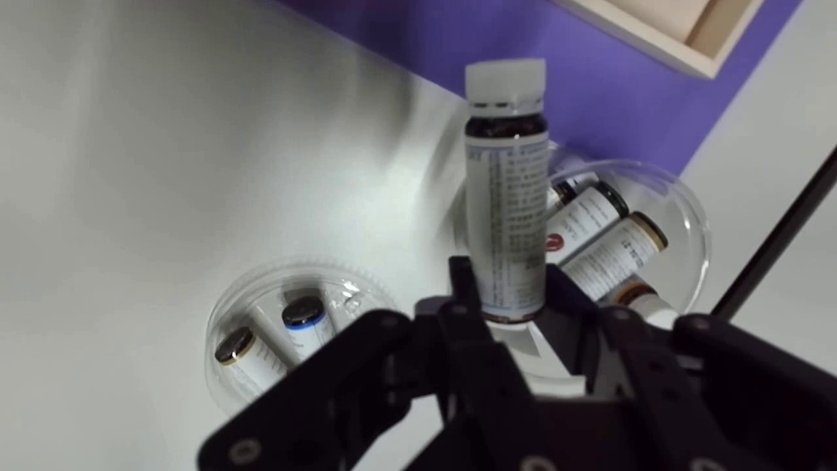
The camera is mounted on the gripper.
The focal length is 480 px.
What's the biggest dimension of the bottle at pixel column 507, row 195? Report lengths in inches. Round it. 3
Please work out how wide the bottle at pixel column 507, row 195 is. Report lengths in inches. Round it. 1
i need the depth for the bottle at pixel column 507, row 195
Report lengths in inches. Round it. 6
